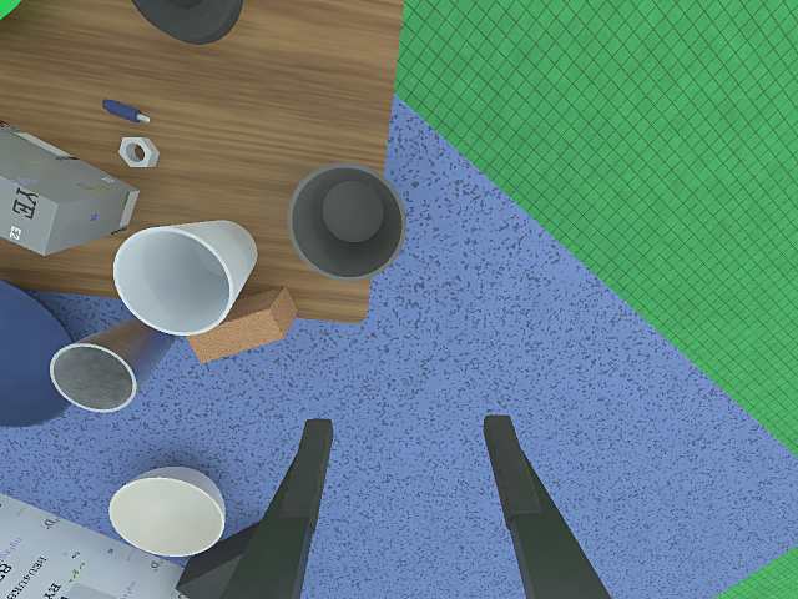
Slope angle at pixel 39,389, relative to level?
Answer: ~32°
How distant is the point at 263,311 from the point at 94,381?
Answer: ~18.8 cm
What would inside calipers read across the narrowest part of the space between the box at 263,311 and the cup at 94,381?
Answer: ~4.4 cm
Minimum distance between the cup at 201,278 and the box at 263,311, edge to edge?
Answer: ~1.5 cm
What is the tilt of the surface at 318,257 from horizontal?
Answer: ~81°
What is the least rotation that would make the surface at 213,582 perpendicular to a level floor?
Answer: ~90°
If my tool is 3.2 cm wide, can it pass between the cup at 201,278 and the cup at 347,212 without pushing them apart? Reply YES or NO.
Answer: YES
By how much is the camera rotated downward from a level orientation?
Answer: ~68°
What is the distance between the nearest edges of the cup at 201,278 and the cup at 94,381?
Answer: ~5.6 cm
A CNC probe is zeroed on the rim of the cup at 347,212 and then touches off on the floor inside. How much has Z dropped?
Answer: ~7.0 cm
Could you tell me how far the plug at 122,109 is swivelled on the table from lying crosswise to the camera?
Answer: ~21°
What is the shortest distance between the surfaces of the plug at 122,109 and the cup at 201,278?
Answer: ~9.7 cm
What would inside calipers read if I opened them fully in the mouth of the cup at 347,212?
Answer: ~9.1 cm
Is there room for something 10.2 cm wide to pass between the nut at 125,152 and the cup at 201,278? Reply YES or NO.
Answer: NO
